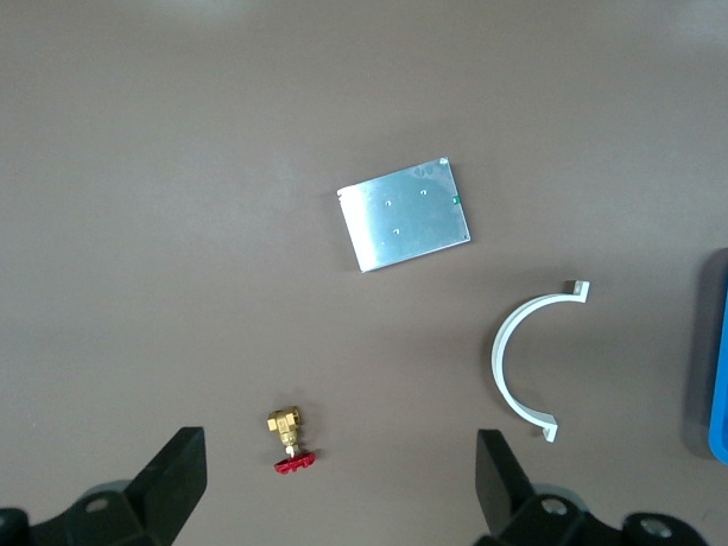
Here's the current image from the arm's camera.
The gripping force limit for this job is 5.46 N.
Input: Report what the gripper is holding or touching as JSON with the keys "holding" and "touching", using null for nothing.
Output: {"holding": null, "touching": null}
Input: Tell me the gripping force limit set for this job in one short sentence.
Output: The gripping force limit is 5.46 N.
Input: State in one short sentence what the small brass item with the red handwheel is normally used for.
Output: It is a valve, normally used to open, close or regulate the flow of a fluid.
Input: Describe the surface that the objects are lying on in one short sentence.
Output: The objects are lying on a plain, smooth grey-brown surface.
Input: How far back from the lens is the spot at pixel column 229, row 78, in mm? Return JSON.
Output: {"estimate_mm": 558}
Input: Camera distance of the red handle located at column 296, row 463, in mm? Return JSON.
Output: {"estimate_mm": 564}
